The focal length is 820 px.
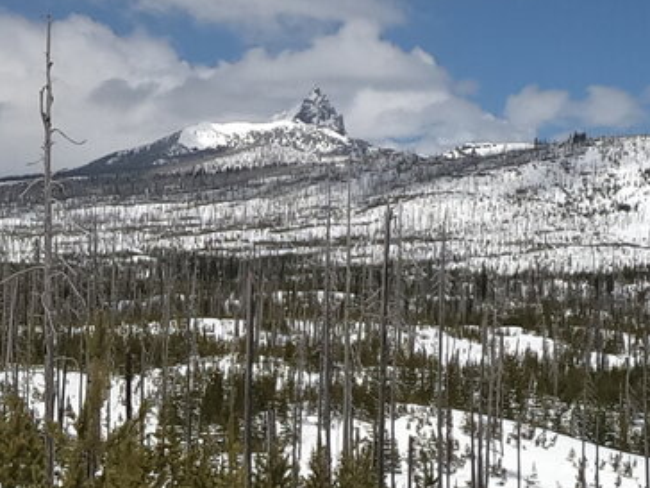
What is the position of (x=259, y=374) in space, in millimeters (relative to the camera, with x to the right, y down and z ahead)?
(-5496, 10853, 67408)

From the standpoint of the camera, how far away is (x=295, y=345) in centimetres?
7077

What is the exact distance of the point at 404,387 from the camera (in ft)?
227

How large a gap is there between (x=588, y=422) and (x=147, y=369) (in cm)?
3908

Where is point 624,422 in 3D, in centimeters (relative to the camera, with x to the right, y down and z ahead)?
(2266, 1389, 6594)

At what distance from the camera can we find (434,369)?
74.5 metres

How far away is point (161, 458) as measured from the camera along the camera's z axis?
26453mm

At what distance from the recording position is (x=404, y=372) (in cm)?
7167

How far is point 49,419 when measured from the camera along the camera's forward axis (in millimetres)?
14534

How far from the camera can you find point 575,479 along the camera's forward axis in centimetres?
6039

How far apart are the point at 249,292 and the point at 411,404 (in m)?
40.8

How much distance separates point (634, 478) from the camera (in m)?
62.0

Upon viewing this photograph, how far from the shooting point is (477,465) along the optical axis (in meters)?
41.6

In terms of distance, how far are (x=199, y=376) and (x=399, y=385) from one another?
17.8 m

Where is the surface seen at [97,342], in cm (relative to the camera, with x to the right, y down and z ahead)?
(-299, 130, 1048)
